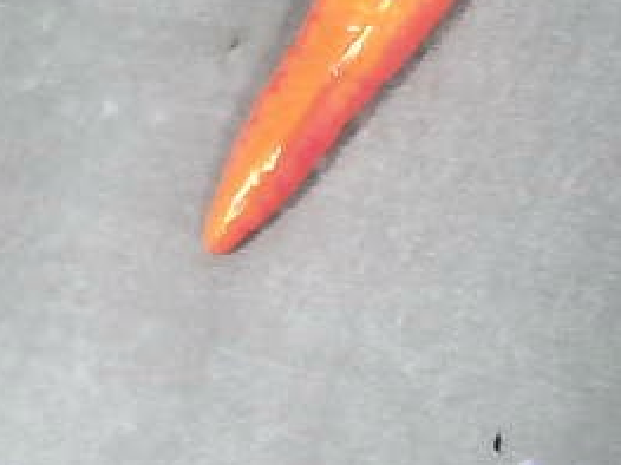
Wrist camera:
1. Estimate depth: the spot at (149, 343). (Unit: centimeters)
38.1 cm
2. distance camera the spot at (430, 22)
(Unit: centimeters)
39.0 cm
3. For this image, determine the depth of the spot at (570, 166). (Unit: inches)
14.9 in
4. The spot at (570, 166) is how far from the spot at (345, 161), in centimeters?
7.6 cm
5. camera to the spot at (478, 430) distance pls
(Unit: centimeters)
35.1 cm
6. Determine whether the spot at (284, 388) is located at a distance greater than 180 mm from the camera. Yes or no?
yes
